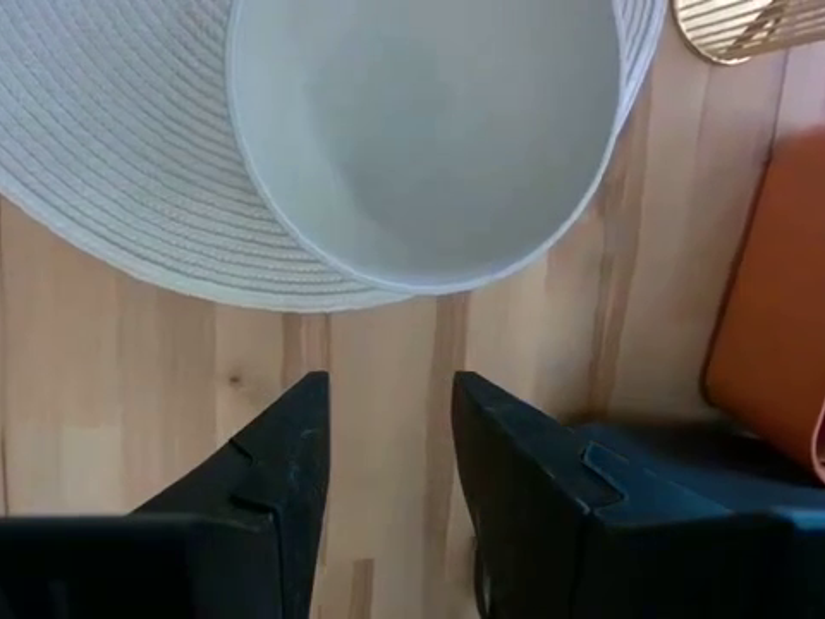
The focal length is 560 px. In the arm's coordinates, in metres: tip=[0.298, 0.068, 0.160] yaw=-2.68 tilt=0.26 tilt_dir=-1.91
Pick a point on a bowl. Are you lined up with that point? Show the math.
Bowl: at (423, 121)
Spot straight below the gripper: (305, 288)
Error right in the image ~ 0.058 m
Error up in the image ~ 0.080 m
Image right, in the arm's axes = (cos(yaw), sin(yaw)) = (cos(-2.68), sin(-2.68)) = (-0.895, -0.445)
Image up, in the arm's axes = (-sin(yaw), cos(yaw)) = (0.445, -0.895)
Move = error right * image right + error up * image up = 0.058 * (-0.895, -0.445) + 0.080 * (0.445, -0.895) = (-0.016, -0.097) m
New position = tip + move = (0.298, 0.068) + (-0.016, -0.097) = (0.282, -0.029) m
Distance to move = sqrt((-0.016)**2 + (-0.097)**2) = 0.098 m
Lined up (within 0.02 m)? 0.098 >= 0.02, so no
